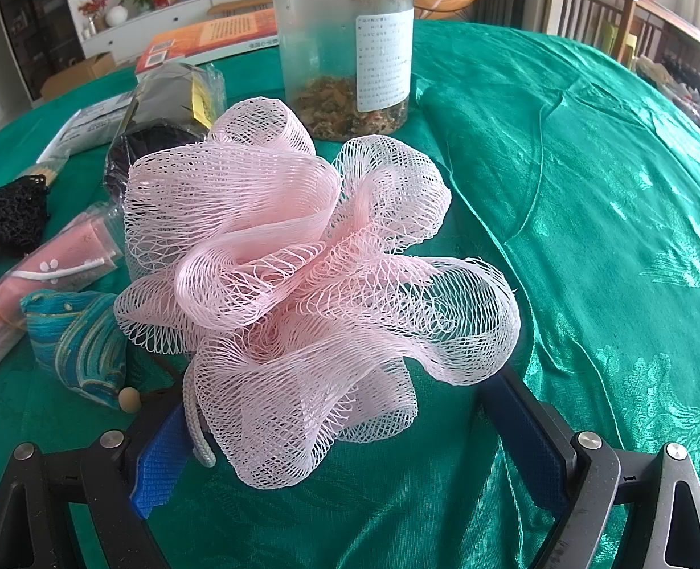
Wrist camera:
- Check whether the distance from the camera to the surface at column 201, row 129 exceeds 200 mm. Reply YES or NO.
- NO
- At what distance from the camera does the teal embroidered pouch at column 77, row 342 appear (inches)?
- That's 3.8 in.
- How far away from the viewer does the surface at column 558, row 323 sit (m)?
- The surface at column 558, row 323 sits about 0.124 m away.
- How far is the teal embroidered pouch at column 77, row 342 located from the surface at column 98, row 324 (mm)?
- It's about 11 mm.
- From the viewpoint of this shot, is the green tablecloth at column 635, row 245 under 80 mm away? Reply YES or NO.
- NO
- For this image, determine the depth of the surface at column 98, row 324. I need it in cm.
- Its depth is about 10.4 cm.
